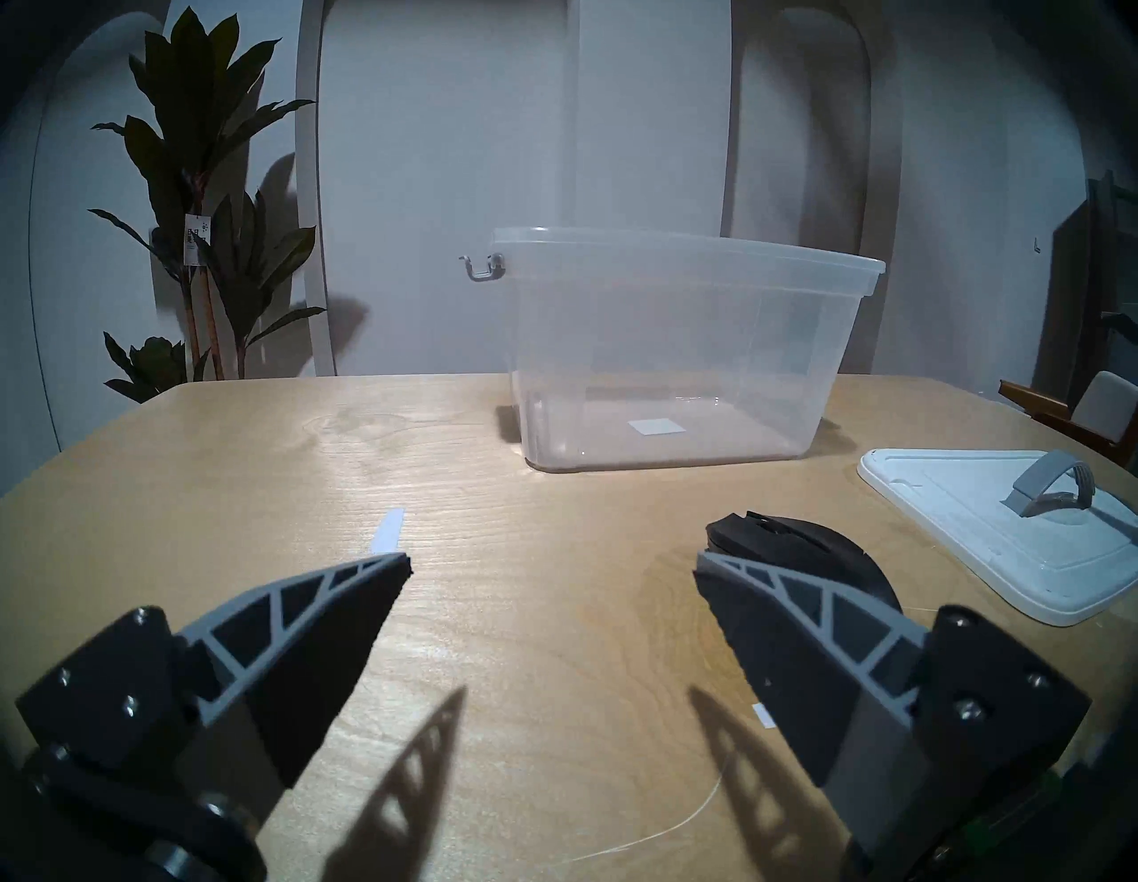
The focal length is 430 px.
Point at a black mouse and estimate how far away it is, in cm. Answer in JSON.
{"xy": [788, 543], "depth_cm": 18.3}
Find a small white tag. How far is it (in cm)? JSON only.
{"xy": [650, 427], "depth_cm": 31.2}
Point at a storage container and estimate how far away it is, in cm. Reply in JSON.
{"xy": [669, 347], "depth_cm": 28.4}
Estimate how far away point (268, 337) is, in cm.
123.2
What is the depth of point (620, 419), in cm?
30.4
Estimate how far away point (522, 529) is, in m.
0.25
